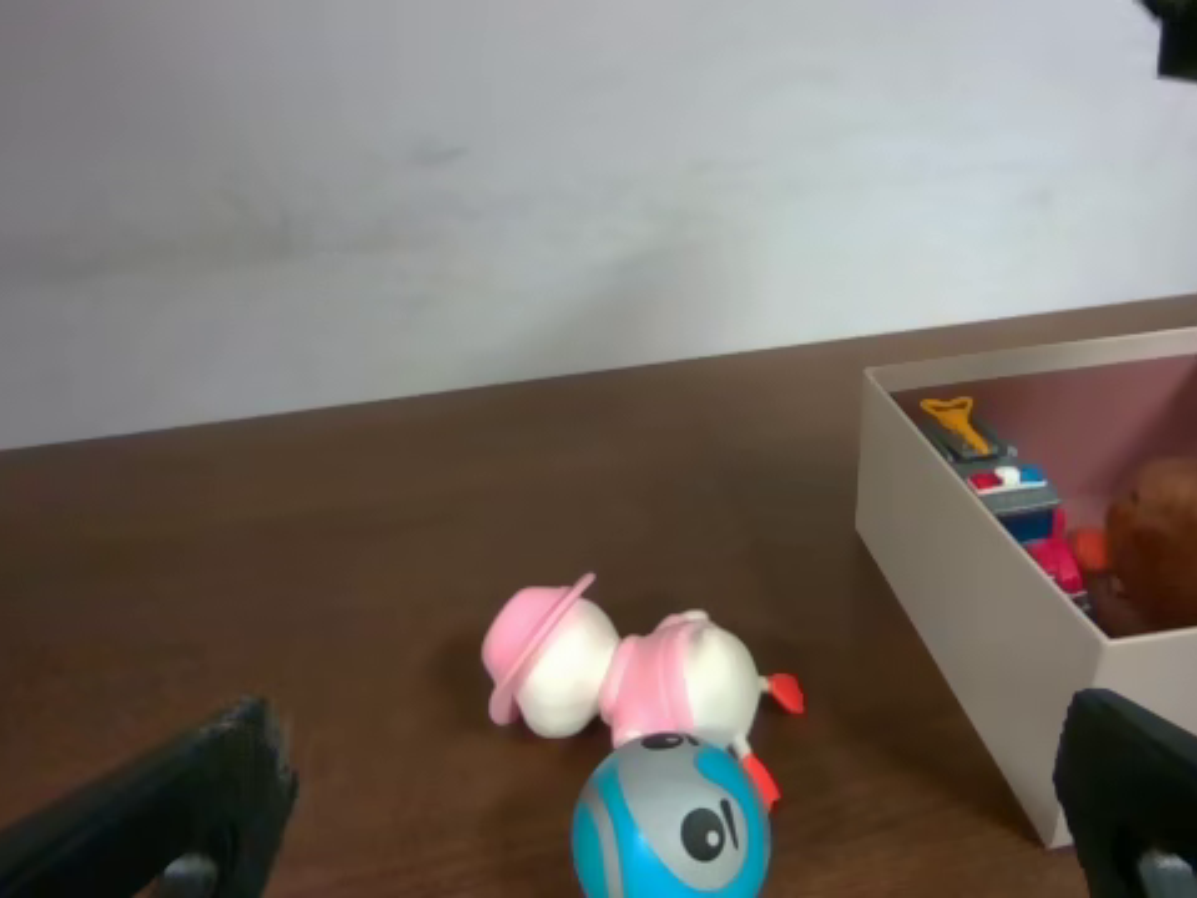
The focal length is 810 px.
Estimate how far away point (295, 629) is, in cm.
38.5
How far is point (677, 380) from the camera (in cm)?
61.2
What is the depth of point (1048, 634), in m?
0.247
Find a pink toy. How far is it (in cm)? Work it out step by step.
Pixel: (669, 682)
Opposite edges: (486, 631), (754, 711)
Size in the image = sqrt((754 - 486)**2 + (711 - 631)**2) = 280 px
Physical size ~ 10.4 cm
Depth = focal length * physical size / size in the image = 810 * 10.4 / 280 = 30.1 cm
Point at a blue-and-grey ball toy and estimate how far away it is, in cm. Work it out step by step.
Pixel: (669, 814)
Opposite edges: (574, 815), (764, 815)
Size in the image = 764 - 574 = 190 px
Physical size ~ 5.5 cm
Depth = focal length * physical size / size in the image = 810 * 5.5 / 190 = 23.4 cm
